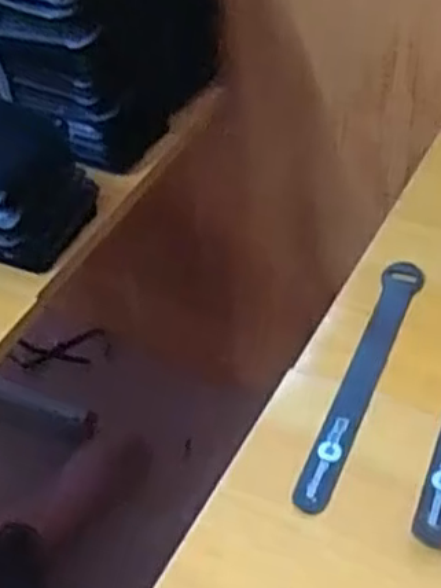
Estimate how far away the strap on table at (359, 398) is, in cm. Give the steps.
Edge pixels: (410, 262), (302, 511)
Physical span ~ 16.6 cm
Span in pixels = sqrt((410 - 302)**2 + (511 - 262)**2) = 271 px
Focal length ~ 830 px
Depth = focal length * physical span / span in pixels = 830 * 16.6 / 271 = 50.8 cm
